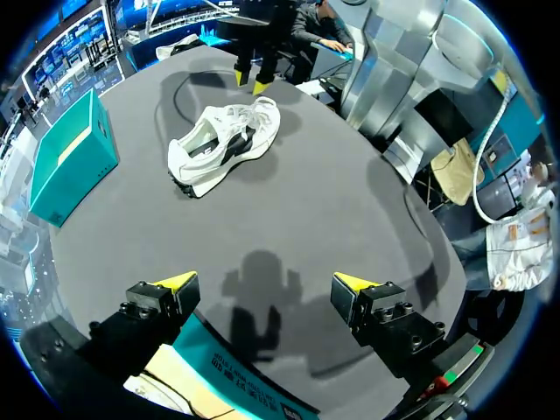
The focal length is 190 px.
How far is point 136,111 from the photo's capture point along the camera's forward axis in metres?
0.43

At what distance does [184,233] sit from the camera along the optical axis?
32.0 centimetres

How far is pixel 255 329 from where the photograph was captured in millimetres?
274

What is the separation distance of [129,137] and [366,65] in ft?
2.95

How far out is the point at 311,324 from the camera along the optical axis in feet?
0.94

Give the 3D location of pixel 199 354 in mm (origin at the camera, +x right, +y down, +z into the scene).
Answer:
(-132, 257, 232)

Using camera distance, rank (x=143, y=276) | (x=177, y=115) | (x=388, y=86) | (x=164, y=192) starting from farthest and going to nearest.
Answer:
1. (x=388, y=86)
2. (x=177, y=115)
3. (x=164, y=192)
4. (x=143, y=276)

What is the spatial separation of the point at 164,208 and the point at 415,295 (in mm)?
616

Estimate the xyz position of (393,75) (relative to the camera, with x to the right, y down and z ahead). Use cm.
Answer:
(45.2, -50.9, 45.3)

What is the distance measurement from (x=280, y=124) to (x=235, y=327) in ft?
1.55

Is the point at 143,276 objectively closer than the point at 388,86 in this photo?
Yes

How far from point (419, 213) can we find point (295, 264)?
40.1 centimetres

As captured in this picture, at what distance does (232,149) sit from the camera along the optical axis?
32.6 cm

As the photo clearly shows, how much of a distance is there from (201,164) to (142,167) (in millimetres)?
209

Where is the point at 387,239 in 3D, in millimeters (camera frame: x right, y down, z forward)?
(262, 69, 370)

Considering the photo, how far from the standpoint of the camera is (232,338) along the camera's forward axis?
262 mm

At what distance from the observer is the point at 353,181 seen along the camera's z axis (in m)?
0.41

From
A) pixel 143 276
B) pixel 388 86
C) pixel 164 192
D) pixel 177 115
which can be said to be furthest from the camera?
pixel 388 86

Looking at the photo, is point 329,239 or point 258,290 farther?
point 329,239

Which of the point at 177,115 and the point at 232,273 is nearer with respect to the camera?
the point at 232,273

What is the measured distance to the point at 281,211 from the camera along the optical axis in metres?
0.36

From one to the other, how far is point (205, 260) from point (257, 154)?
0.24 metres

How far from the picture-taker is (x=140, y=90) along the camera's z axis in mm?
473
